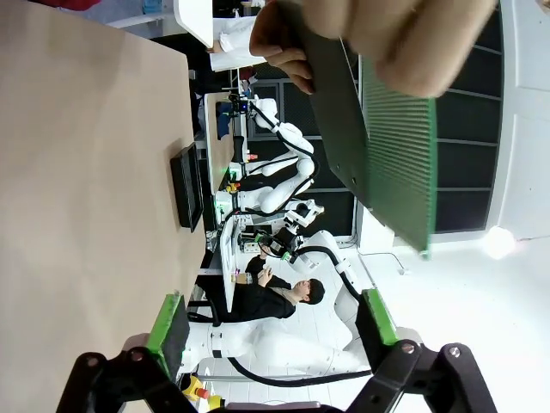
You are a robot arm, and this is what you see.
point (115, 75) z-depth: 0.4 m
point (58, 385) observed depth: 0.2 m
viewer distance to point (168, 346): 0.1 m
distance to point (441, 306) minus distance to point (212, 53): 1.9 m
